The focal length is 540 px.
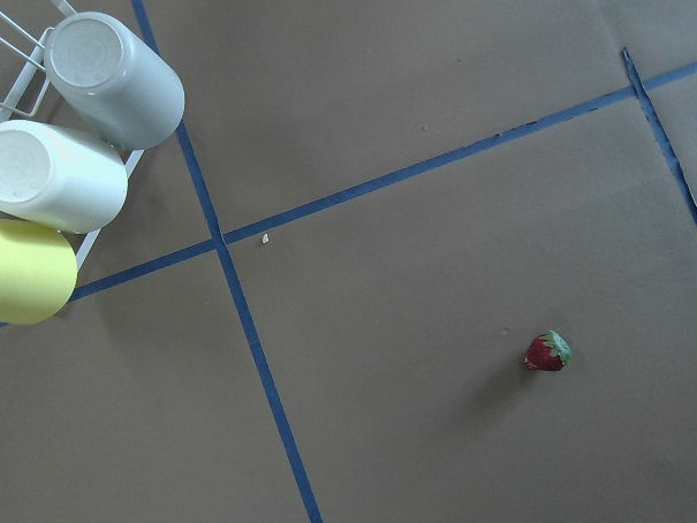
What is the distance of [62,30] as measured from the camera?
12.72 inches

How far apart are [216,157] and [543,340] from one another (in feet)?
1.044

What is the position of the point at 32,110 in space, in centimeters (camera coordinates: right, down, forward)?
(-27.9, -13.4, 46.9)

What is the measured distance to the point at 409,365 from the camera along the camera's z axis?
0.454 m

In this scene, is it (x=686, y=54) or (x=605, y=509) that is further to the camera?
(x=686, y=54)

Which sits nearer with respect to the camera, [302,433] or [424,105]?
[302,433]

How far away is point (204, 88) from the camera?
481mm

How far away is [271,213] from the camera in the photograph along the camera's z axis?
46.9cm

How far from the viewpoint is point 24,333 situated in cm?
45.7

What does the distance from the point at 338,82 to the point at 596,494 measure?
1.360 feet

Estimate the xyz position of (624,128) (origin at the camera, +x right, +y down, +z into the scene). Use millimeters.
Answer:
(245, -118, 477)

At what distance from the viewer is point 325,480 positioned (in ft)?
1.457

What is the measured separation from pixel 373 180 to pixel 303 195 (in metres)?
0.063

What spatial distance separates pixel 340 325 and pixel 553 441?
202 mm

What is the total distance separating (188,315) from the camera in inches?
18.07

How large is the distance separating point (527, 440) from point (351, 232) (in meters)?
0.228

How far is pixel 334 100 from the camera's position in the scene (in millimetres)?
480

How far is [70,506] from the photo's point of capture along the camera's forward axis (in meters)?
0.442

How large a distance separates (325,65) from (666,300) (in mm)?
361

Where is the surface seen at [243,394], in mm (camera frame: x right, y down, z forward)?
(-89, 113, 452)
